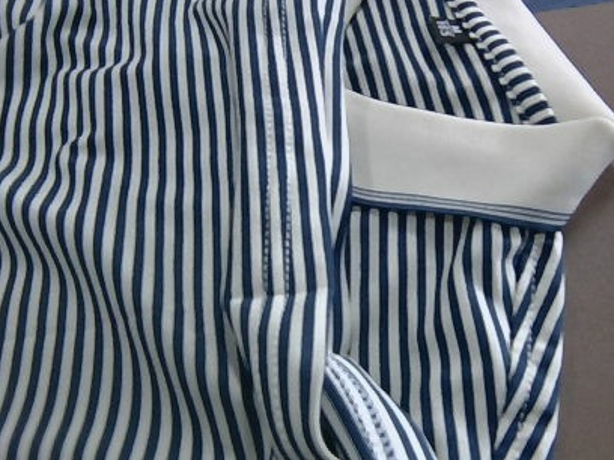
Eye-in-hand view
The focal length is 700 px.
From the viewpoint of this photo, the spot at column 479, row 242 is 22 centimetres away.
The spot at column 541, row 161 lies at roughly 22 centimetres from the camera.
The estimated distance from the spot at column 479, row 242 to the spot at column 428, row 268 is 2 centimetres.
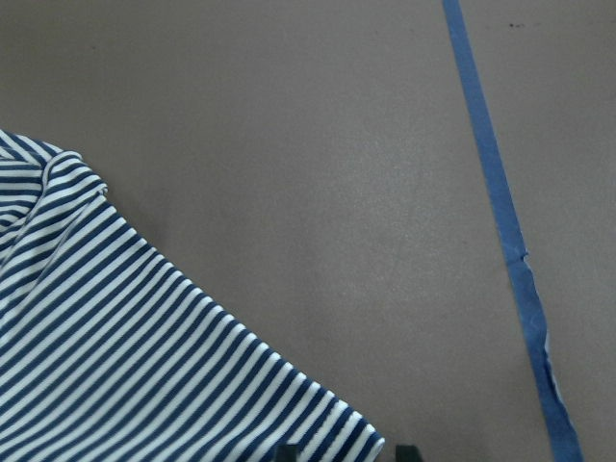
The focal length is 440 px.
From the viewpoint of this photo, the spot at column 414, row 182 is 21 centimetres away.
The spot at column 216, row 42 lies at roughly 26 centimetres from the camera.
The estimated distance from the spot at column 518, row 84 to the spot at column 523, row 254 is 10 centimetres.
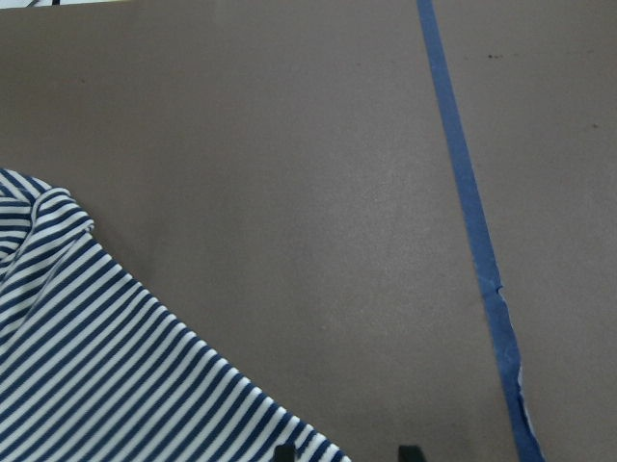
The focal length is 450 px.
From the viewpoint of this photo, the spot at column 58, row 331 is 19 centimetres away.
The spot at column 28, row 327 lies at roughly 19 centimetres from the camera.
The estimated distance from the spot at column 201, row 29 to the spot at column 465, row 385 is 26 centimetres.
